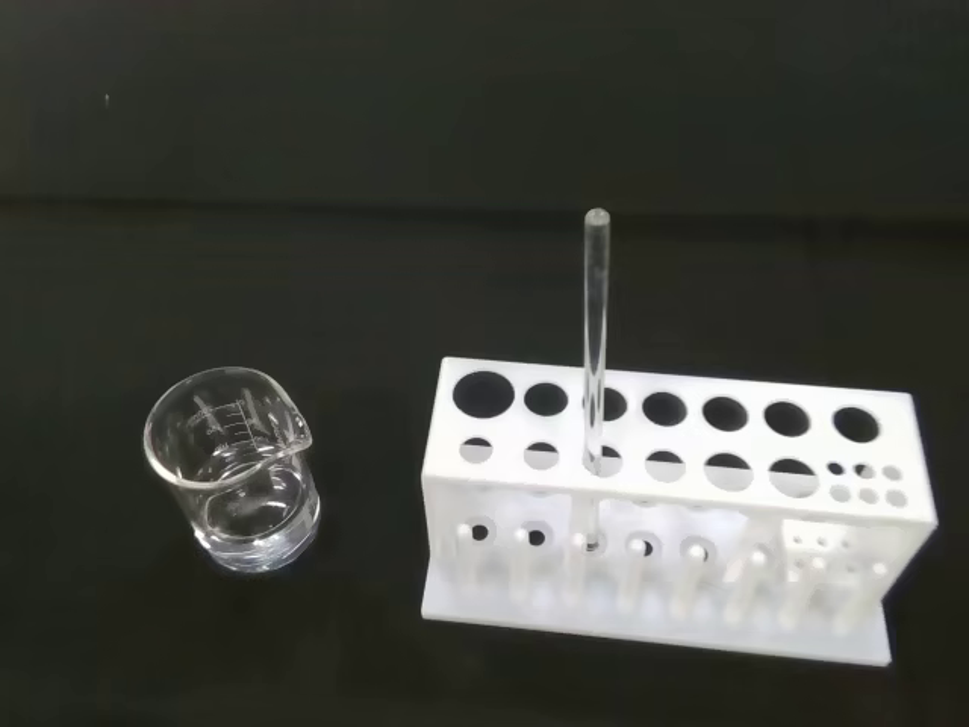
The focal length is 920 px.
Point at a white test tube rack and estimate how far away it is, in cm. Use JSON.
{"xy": [765, 508], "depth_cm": 40.8}
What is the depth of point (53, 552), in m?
0.495
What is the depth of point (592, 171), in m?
0.682
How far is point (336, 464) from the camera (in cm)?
52.7
